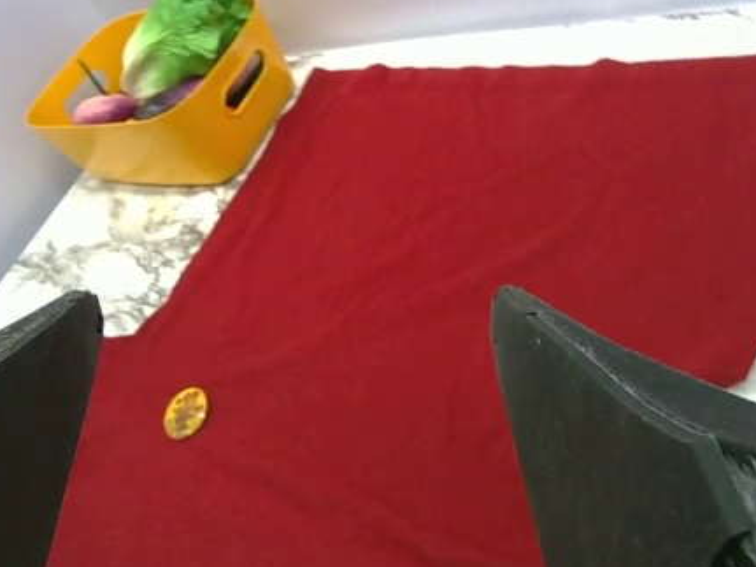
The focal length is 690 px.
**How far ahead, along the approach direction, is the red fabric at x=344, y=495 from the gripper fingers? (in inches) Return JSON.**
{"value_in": 3}

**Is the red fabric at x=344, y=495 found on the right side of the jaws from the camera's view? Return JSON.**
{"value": true}

